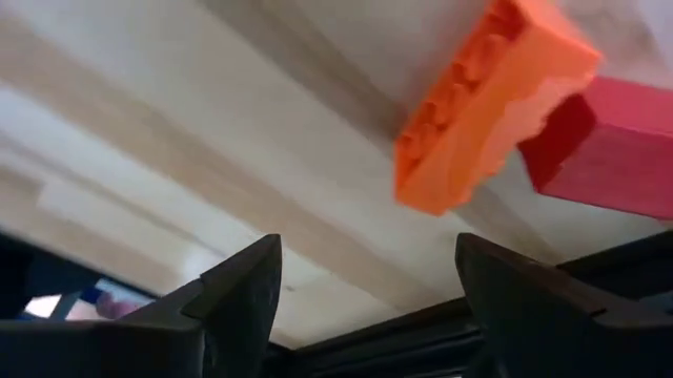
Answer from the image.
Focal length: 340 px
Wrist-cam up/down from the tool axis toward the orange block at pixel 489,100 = up
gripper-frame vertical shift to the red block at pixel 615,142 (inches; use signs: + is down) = -1.4
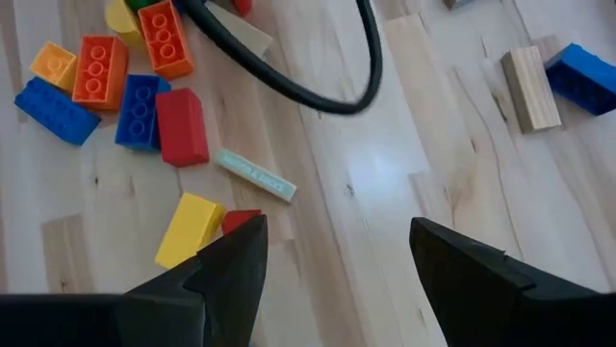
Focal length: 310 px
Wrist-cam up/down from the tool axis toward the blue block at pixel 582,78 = up
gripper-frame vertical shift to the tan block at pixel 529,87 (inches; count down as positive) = -1.3
